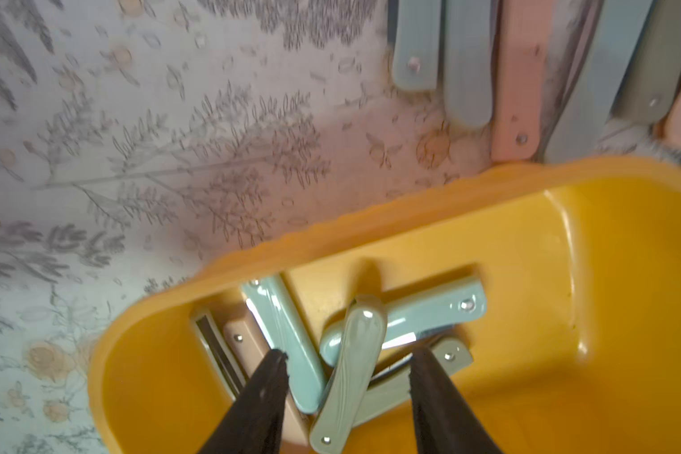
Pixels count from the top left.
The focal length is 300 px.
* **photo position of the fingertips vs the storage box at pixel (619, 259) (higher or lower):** Lower.
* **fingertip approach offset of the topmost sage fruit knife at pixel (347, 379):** 1.9 inches.
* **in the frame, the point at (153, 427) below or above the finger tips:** Below.
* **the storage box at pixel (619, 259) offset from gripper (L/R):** Right 5.2 inches.
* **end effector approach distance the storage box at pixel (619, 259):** 2.3 inches.
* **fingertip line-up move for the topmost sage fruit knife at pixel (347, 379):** Left 0.0 inches and down 2.8 inches.
